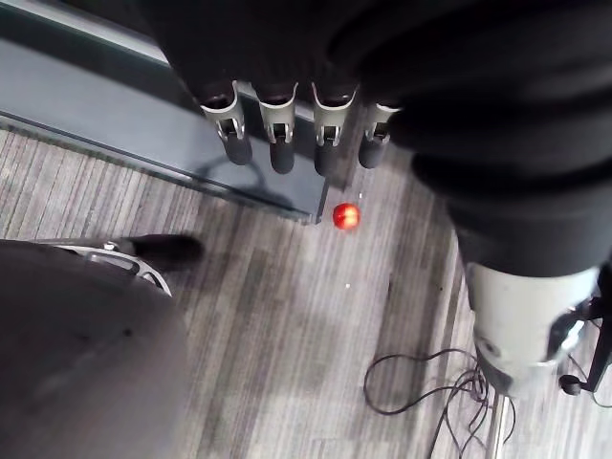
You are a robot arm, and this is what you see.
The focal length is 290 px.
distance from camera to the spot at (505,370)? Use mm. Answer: 112
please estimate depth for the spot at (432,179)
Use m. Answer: 0.075
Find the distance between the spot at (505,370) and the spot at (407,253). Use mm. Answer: 655
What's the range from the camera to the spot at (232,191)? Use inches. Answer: 18.5
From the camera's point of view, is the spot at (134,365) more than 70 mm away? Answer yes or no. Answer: yes
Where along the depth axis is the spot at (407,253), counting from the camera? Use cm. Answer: 74.6
